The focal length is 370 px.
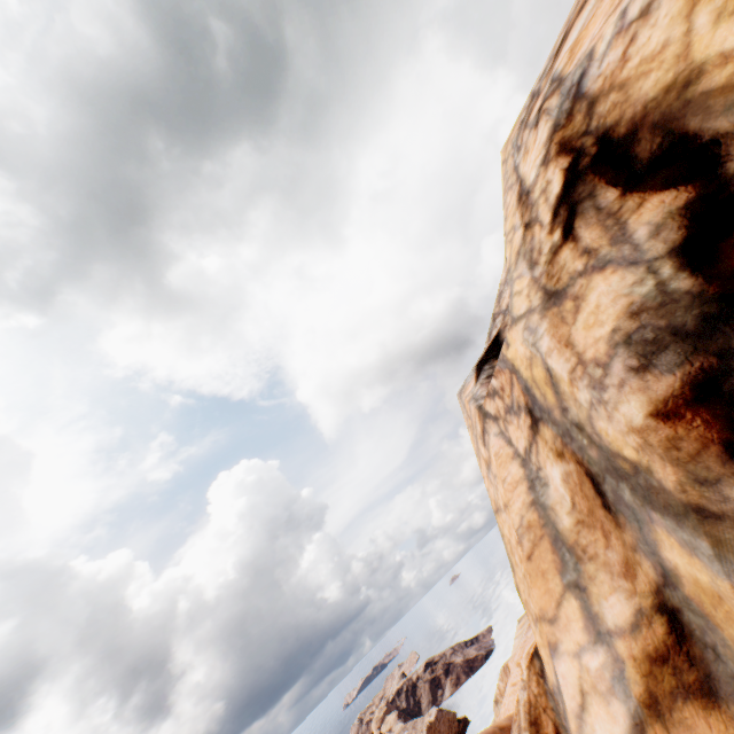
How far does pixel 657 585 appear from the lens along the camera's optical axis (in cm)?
266

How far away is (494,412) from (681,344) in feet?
9.36

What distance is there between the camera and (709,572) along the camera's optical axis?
2172 mm

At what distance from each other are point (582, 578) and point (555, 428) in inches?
52.8

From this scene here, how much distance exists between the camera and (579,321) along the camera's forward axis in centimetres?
313

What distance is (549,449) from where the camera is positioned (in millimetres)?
3820

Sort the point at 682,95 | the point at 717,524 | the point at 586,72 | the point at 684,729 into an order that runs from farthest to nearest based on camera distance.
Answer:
the point at 586,72
the point at 682,95
the point at 684,729
the point at 717,524

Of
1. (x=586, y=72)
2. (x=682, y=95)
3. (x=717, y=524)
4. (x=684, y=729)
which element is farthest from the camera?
(x=586, y=72)

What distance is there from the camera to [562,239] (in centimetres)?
353

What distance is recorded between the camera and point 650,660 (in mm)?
2621

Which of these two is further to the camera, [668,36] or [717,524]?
[668,36]

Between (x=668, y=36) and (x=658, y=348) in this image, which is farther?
(x=668, y=36)

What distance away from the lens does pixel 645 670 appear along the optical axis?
2639 mm

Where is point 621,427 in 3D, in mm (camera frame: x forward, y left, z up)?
(2631, -1821, -432)

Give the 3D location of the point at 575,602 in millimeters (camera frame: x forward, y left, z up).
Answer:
(3309, -1877, -2125)

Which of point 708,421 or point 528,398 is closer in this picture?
point 708,421

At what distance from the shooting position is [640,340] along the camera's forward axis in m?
2.61

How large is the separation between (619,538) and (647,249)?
7.52 ft

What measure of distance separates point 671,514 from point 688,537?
5.6 inches

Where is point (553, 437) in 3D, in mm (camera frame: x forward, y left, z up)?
(3711, -1884, -713)

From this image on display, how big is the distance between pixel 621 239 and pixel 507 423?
2.54m

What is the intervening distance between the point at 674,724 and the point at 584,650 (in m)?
0.74

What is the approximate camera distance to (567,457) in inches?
139
